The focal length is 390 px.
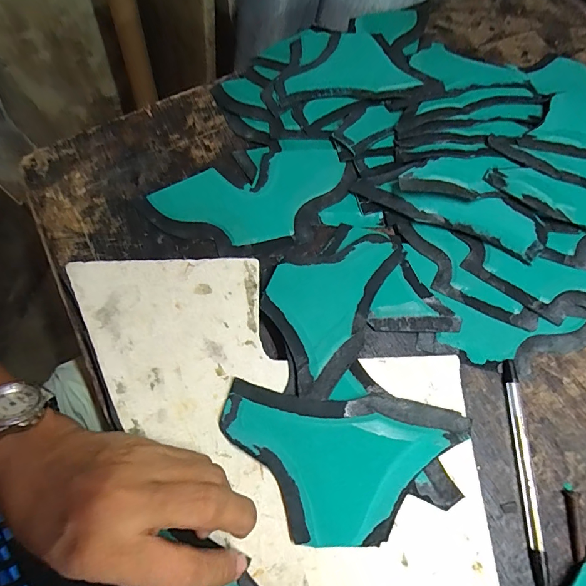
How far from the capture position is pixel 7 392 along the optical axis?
22.0cm

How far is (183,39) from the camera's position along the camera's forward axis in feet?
2.614

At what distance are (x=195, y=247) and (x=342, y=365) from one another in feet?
0.516

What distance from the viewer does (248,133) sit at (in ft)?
1.179

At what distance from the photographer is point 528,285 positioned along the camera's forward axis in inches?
11.88

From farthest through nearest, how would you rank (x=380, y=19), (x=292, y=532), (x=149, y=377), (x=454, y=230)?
(x=380, y=19) > (x=454, y=230) > (x=149, y=377) > (x=292, y=532)

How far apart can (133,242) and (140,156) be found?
0.288 feet

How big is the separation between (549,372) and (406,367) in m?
0.112

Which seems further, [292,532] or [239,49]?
[239,49]

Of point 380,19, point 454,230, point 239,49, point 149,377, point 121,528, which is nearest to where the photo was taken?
point 121,528

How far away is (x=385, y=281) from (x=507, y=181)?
13.1cm

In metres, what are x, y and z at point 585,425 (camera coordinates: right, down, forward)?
(0.201, 0.091, 0.274)

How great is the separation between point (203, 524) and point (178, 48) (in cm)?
93.6

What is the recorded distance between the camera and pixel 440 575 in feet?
0.726

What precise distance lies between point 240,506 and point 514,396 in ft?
0.660

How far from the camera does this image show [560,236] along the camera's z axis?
314 mm

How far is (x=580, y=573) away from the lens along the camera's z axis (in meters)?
0.234

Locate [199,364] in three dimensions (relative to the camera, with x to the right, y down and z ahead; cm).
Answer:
(-6.4, 4.9, 26.1)

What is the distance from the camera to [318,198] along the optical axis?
13.11 inches

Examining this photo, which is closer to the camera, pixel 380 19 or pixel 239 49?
pixel 380 19

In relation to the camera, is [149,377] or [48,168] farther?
[48,168]

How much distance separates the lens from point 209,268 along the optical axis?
290mm

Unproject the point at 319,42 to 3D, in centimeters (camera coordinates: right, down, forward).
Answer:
(2.6, -24.8, 38.1)
